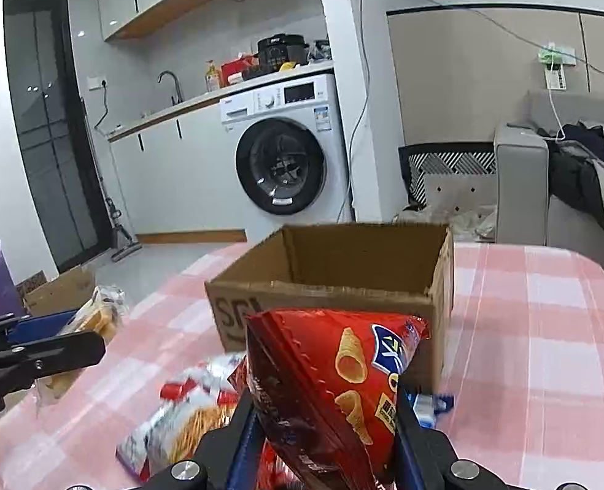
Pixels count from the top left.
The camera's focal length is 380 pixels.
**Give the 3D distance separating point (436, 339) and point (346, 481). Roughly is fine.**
0.2m

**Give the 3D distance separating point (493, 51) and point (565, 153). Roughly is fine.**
0.9m

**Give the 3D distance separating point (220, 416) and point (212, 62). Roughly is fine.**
2.9m

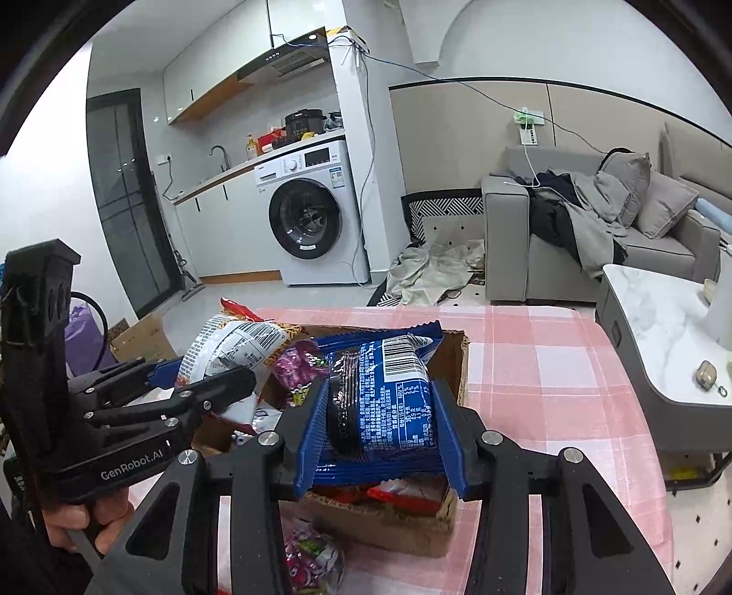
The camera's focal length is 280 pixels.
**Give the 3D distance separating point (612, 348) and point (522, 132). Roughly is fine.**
1.8m

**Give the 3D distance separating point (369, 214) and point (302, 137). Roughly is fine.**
0.7m

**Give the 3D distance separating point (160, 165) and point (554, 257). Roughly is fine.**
3.4m

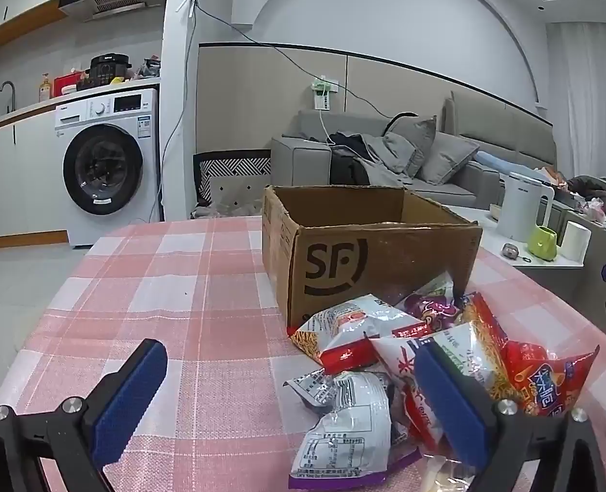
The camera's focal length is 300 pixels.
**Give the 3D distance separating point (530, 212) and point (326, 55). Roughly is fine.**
1.9m

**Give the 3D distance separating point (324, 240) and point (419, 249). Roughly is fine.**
0.1m

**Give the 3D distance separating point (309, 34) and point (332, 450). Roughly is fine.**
2.7m

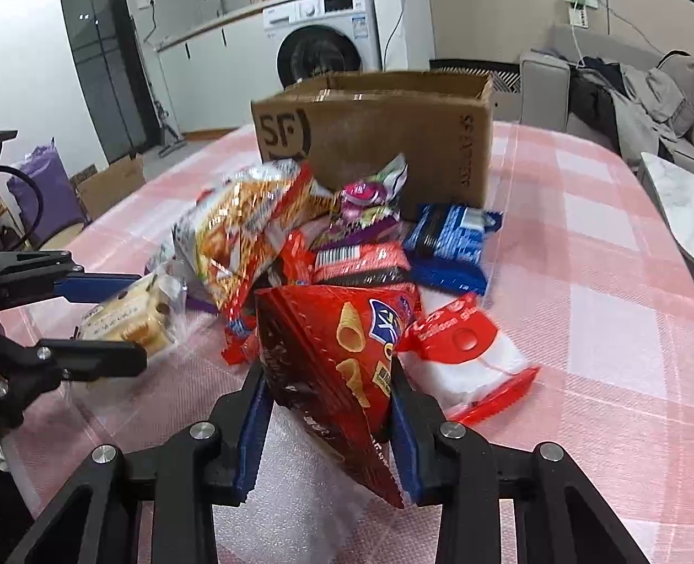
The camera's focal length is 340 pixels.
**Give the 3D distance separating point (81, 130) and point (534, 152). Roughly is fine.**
2.1m

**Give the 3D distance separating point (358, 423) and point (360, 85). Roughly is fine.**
0.4m

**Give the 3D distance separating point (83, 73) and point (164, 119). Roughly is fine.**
0.9m

